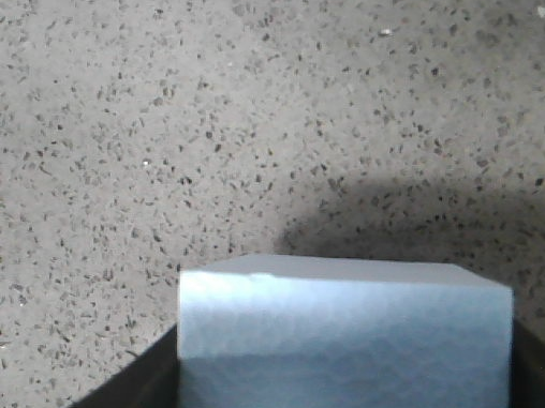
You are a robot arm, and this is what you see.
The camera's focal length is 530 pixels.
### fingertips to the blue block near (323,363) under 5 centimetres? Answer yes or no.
yes

